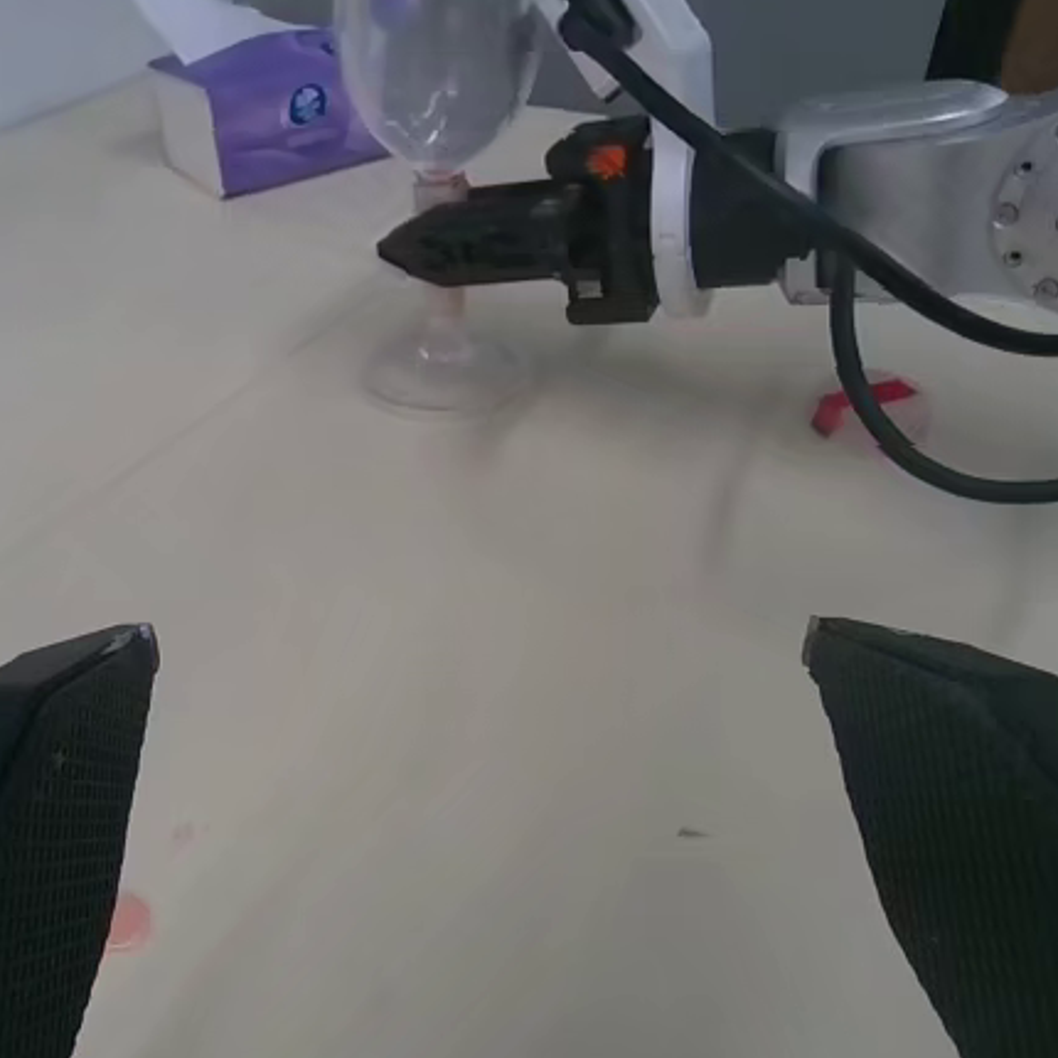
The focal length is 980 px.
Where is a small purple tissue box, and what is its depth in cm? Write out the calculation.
Position in the image: (254, 119)
Opposite edges: (250, 41), (282, 182)
Size in pixels = √((282 - 250)² + (182 - 41)²) = 145 px
Actual size ≈ 7.9 cm
Depth = focal length · actual size / size in pixels = 980 · 7.9 / 145 = 53.4 cm
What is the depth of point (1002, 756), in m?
0.071
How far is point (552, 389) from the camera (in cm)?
37.8
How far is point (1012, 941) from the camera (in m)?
0.070
